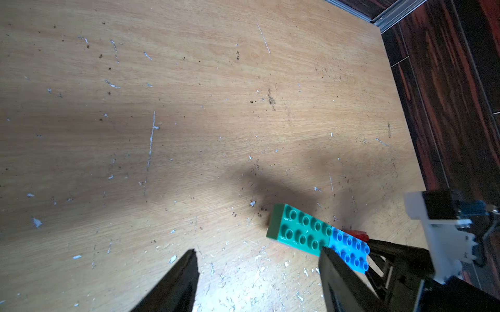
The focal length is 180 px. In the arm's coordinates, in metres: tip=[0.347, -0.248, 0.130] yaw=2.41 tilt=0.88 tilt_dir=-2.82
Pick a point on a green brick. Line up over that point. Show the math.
Green brick: at (294, 228)
Spot straight below the gripper: (201, 232)
Error right in the picture ~ 0.066 m
Error up in the picture ~ 0.008 m
Picture right, in the arm's axes = (cos(yaw), sin(yaw)) = (cos(2.41), sin(2.41)) = (-0.744, 0.668)
Picture up, in the arm's axes = (-sin(yaw), cos(yaw)) = (-0.668, -0.744)
Move = error right * picture right + error up * picture up = 0.066 * (-0.744, 0.668) + 0.008 * (-0.668, -0.744) = (-0.054, 0.038) m
Target = tip + move = (0.347, -0.248) + (-0.054, 0.038) = (0.293, -0.210) m
Length of the move = sqrt((-0.054)**2 + 0.038**2) = 0.066 m
Lined up to begin with (within 0.02 m)? 0.066 >= 0.02, so no
